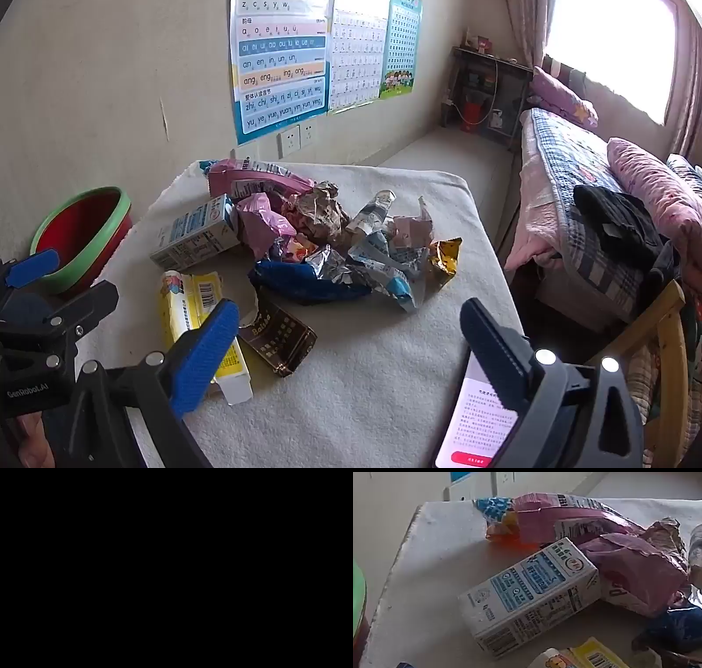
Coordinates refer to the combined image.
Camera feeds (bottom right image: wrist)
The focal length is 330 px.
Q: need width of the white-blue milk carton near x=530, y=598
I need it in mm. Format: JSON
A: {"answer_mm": 61}
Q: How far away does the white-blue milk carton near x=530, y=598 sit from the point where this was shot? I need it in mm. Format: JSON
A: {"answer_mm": 251}
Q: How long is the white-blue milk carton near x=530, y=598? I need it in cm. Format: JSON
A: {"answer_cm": 10.9}
